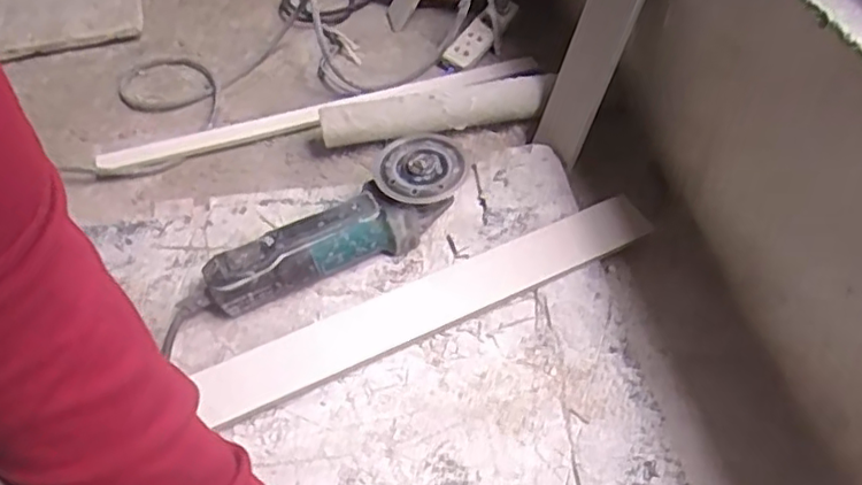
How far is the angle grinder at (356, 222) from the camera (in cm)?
73.9
